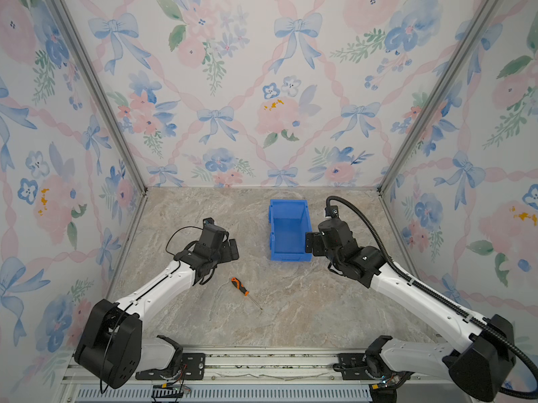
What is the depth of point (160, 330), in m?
0.827
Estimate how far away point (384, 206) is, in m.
1.191
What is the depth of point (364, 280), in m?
0.549
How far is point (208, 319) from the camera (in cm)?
84.6
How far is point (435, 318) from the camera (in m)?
0.450
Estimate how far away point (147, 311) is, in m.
0.459
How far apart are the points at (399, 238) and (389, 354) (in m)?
0.601
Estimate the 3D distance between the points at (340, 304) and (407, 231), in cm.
47.7
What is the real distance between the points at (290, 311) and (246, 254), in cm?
27.1
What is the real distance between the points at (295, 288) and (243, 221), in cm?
36.2
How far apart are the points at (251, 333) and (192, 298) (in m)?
0.239
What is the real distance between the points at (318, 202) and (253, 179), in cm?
32.7
